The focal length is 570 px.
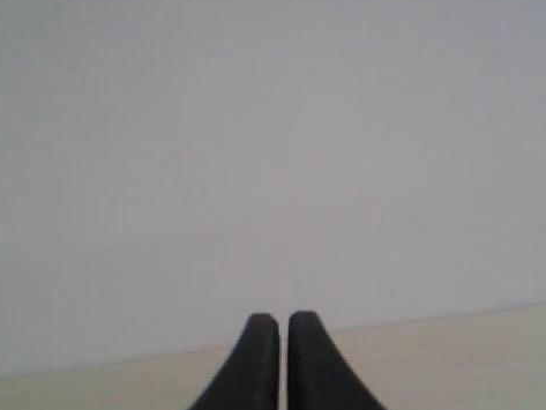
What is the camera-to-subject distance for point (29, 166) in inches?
28.57

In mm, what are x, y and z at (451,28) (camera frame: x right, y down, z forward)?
(196, -193, 620)

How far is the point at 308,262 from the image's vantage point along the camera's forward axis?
28.48 inches

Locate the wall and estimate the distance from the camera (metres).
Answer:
(289, 120), 0.671 metres

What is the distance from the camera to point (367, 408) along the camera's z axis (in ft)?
0.264

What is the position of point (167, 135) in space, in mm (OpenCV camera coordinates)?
(-127, -84, 694)

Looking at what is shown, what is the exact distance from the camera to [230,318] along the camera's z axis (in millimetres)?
759

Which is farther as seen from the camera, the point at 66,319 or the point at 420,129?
the point at 66,319

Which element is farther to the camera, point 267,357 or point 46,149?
point 46,149

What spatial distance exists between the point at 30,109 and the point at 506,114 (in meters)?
0.561

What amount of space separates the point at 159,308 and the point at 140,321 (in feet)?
0.113

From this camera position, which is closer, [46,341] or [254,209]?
[254,209]

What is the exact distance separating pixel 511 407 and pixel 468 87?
1.108 feet

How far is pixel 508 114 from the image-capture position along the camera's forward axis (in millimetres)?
640

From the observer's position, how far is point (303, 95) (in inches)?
25.99

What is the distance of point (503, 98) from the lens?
2.086ft

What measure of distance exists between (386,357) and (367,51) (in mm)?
349

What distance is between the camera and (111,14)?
656mm
